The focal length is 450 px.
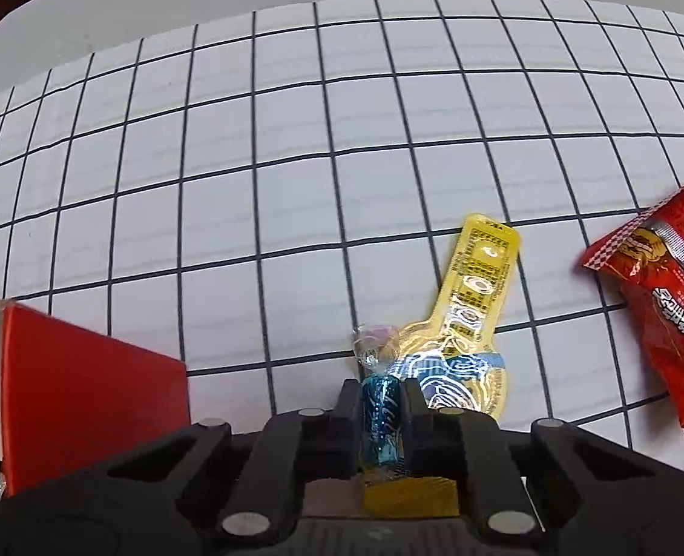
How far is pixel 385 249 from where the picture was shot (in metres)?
0.174

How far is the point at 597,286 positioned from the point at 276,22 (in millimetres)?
207

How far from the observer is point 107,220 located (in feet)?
0.606

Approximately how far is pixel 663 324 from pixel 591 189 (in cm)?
7.1

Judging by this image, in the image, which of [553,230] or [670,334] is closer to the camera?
[670,334]

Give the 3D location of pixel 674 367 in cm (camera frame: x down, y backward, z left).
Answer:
(3.4, -13.8, -12.6)

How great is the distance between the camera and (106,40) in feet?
0.739

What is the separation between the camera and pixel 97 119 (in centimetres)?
20.4

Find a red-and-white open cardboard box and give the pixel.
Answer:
(82, 388)

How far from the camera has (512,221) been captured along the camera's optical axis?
17.5 cm

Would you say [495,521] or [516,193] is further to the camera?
[516,193]

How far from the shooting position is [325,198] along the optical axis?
0.182m

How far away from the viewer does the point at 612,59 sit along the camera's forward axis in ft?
0.671

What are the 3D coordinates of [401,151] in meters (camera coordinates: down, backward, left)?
(-0.054, -0.187, -0.025)

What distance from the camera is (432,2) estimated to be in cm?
21.9

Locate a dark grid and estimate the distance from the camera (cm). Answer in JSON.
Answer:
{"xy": [324, 134], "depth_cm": 19.2}

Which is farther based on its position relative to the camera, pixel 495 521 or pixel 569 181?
pixel 569 181

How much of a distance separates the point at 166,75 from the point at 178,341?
0.459 ft

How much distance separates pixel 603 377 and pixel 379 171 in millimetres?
124
